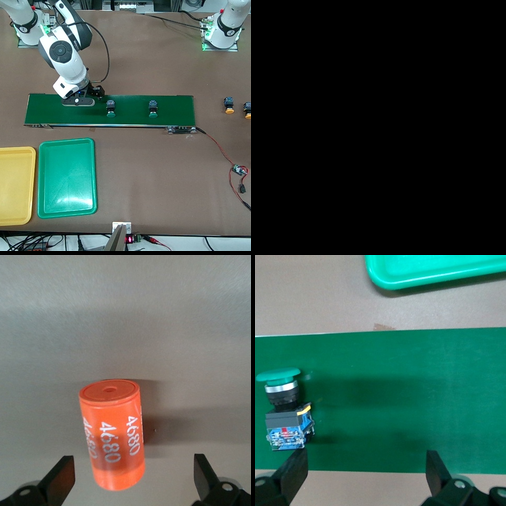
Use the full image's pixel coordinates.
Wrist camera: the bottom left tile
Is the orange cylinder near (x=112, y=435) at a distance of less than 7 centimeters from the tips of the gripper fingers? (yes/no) Yes.
